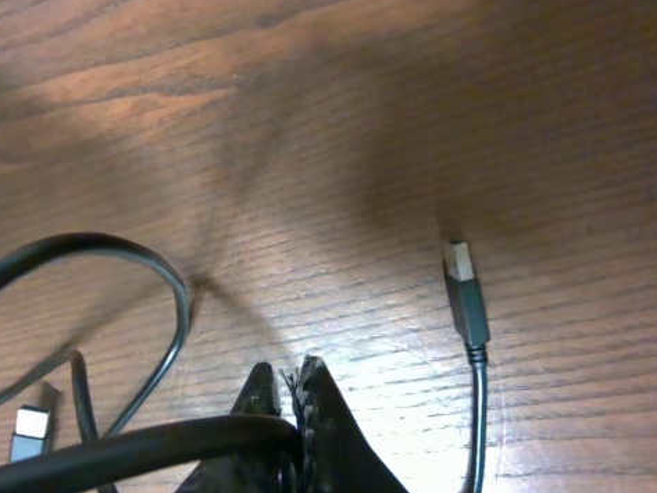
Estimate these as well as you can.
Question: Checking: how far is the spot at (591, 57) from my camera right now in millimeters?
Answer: 153mm

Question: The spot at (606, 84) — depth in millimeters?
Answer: 152mm

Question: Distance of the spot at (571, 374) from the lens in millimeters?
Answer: 157mm

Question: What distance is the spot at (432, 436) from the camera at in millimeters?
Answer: 164mm

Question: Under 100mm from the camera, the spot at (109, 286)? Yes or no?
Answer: No

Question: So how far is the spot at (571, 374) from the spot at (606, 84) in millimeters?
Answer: 94mm

